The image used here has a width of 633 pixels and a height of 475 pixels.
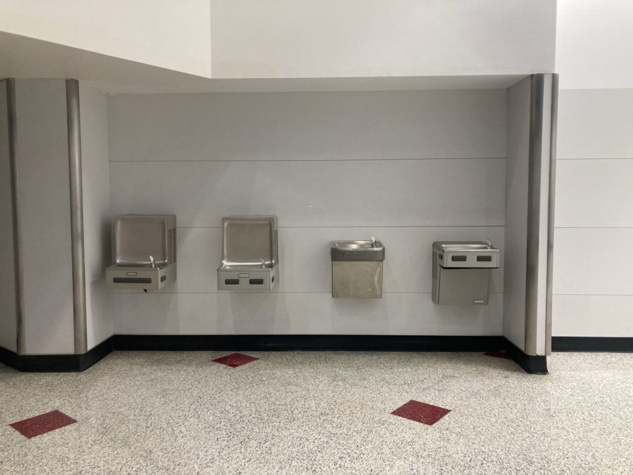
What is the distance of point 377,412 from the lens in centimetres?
264

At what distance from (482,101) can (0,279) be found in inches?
146

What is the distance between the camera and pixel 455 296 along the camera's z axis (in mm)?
3529

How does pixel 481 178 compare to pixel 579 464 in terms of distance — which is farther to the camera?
pixel 481 178

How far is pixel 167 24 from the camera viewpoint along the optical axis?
9.62ft

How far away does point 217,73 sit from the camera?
10.5 feet

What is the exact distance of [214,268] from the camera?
378 centimetres

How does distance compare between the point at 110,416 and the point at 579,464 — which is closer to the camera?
the point at 579,464

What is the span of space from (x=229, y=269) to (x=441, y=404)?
1.63 m

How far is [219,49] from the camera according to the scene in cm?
316

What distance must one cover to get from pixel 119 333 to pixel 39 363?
615 mm

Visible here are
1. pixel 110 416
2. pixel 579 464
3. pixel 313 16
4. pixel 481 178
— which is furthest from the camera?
pixel 481 178

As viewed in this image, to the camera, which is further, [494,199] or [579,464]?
[494,199]

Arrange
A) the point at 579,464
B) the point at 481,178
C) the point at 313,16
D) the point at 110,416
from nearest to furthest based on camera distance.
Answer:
the point at 579,464 < the point at 110,416 < the point at 313,16 < the point at 481,178

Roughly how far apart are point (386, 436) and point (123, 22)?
265 centimetres

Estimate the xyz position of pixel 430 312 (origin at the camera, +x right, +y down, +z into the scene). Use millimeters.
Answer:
(889, 585, 3762)

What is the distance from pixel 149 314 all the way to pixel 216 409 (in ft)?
4.59

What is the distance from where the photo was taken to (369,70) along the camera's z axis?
316cm

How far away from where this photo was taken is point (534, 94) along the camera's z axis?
3.14m

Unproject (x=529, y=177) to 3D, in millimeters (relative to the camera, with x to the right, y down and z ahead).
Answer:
(1427, -400, 3234)

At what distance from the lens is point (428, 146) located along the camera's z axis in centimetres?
369

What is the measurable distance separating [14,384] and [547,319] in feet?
11.5

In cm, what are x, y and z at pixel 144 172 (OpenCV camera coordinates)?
(-134, -50, 375)
